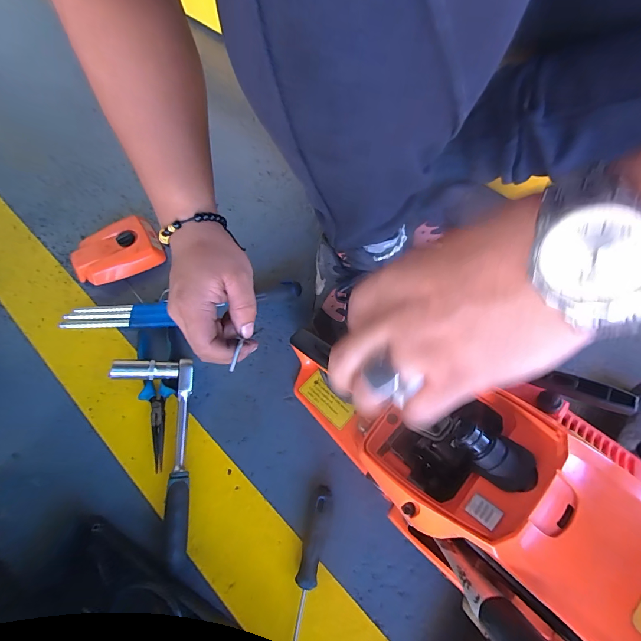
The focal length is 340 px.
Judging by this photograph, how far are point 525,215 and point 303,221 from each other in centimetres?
45.3

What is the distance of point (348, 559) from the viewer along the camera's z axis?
38.3 cm

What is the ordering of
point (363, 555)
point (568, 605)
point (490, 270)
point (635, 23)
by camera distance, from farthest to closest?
point (363, 555), point (635, 23), point (568, 605), point (490, 270)

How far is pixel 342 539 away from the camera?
39.0 cm

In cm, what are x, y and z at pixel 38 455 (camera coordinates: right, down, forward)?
(-37.6, 18.1, 45.1)

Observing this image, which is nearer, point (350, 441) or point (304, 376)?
point (350, 441)

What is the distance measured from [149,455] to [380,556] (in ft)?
1.016

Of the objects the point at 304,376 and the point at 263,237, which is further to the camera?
the point at 263,237

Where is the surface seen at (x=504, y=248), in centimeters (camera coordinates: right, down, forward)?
(7.9, -3.1, 14.4)

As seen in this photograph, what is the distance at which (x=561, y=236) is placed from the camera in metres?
0.122

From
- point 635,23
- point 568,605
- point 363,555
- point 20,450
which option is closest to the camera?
point 568,605

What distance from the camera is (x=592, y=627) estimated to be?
7.35 inches

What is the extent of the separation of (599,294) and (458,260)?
55mm

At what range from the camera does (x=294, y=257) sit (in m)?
0.537

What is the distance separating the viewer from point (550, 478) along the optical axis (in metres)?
0.216

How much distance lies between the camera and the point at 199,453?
1.429 ft

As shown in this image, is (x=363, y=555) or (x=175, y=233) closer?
(x=175, y=233)

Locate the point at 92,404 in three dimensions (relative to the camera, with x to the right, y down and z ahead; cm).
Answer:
(-31.4, 11.5, 46.6)

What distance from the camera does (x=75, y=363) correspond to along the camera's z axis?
485mm

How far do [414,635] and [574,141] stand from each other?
0.510m

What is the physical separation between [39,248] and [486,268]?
2.300 ft

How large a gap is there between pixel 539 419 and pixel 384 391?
5.76 inches

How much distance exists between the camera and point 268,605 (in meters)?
0.367
